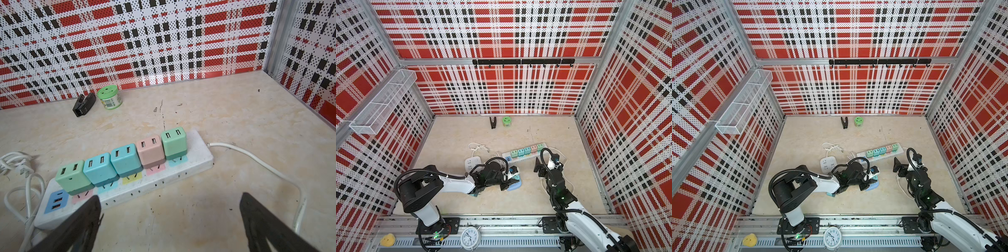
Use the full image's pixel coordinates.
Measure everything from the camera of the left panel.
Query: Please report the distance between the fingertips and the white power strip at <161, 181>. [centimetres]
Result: Distance is 14.8 centimetres.
